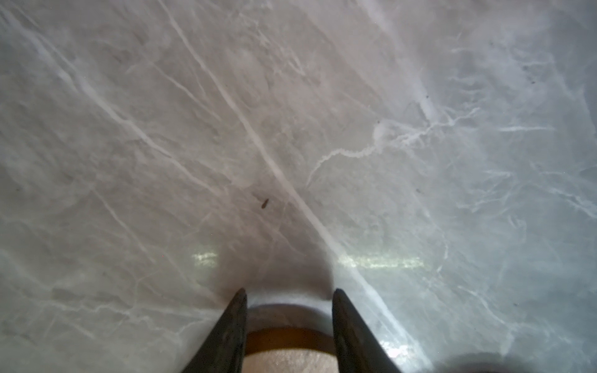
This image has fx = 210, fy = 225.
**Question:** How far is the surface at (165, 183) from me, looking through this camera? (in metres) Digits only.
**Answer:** 0.091

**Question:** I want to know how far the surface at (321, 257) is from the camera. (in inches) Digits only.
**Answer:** 3.9

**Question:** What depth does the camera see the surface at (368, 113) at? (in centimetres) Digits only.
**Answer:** 9.4

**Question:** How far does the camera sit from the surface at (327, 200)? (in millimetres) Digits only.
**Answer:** 96

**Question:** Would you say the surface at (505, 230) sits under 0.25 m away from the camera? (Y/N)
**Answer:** Y

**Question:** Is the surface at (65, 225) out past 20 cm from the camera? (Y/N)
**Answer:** N

